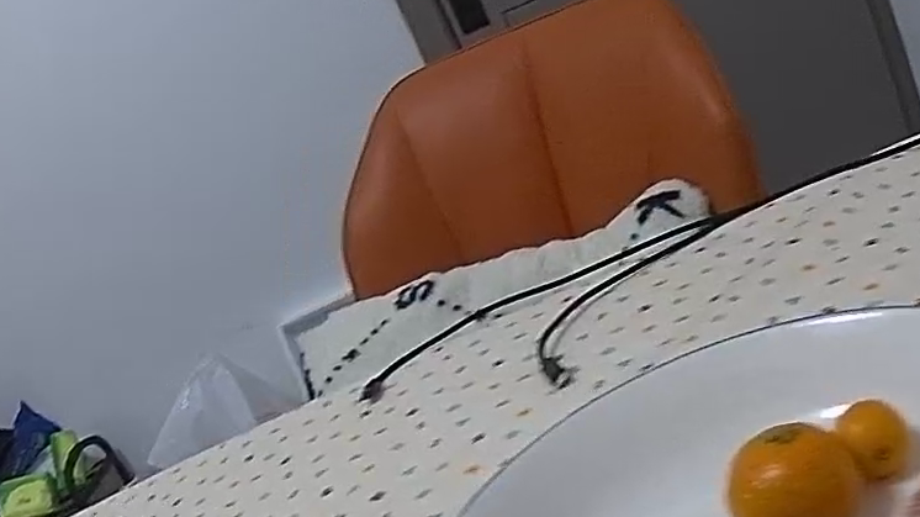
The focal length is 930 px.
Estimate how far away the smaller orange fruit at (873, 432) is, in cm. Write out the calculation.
Real span ~ 2.7 cm
Edge pixels: (855, 402), (901, 476)
Span in pixels = sqrt((901 - 855)**2 + (476 - 402)**2) = 87 px
Depth = focal length * real span / span in pixels = 930 * 2.7 / 87 = 28.9 cm
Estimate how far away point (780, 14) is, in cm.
164.4
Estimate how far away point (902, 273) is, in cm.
41.3
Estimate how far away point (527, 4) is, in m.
1.602
